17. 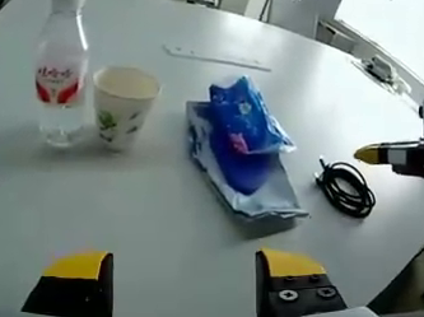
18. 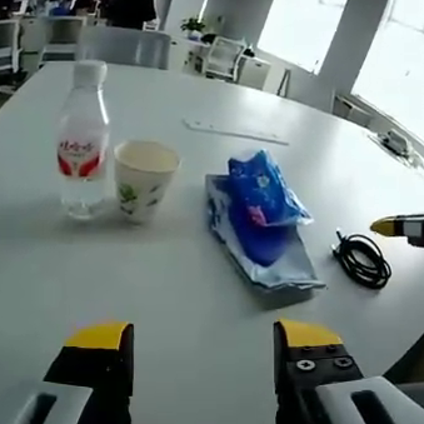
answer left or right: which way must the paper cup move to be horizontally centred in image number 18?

right

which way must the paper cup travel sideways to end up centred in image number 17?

right

